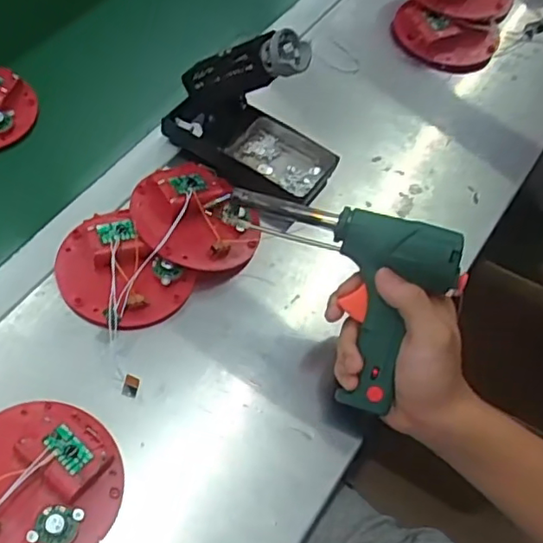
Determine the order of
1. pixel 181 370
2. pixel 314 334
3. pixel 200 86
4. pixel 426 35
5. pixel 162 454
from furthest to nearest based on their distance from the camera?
1. pixel 426 35
2. pixel 200 86
3. pixel 314 334
4. pixel 181 370
5. pixel 162 454

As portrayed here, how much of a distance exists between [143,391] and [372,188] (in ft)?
1.053

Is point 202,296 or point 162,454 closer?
point 162,454

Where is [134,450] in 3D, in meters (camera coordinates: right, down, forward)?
(-0.105, 0.138, 0.417)

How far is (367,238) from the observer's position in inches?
17.61

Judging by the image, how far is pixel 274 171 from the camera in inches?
23.82

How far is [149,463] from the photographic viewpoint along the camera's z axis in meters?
0.416

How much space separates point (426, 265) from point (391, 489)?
0.818m

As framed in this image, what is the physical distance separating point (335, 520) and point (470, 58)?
553 mm

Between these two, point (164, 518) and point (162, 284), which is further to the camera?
point (162, 284)

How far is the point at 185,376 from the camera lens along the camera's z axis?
465 mm

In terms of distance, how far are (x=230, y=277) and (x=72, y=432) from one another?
202 mm

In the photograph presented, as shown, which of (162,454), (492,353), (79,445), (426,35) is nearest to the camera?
(79,445)

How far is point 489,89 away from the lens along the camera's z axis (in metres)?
0.804

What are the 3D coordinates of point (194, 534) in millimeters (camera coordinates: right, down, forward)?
(-54, 191, 392)

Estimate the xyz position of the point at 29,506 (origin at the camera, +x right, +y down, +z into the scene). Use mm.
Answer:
(-171, 167, 368)

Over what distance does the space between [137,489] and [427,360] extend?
0.747 ft

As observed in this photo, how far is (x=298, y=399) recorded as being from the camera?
0.478 metres

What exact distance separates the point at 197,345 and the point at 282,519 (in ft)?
0.506

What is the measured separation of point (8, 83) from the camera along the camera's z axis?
1.993 feet

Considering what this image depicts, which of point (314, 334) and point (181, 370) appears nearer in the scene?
point (181, 370)

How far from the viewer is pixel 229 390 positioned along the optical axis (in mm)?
462

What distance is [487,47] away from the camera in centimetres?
79.0
